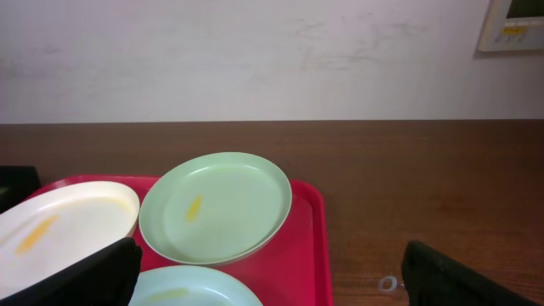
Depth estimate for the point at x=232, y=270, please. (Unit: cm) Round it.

28 cm.

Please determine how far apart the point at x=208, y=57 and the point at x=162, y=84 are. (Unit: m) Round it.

I'd say 0.13 m.

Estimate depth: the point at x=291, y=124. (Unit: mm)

The depth is 598 mm.

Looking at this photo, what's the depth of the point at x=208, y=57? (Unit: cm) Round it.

I'd estimate 58 cm.

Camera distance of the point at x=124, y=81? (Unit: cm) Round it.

Approximately 62 cm.

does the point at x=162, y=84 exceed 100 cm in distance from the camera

No.

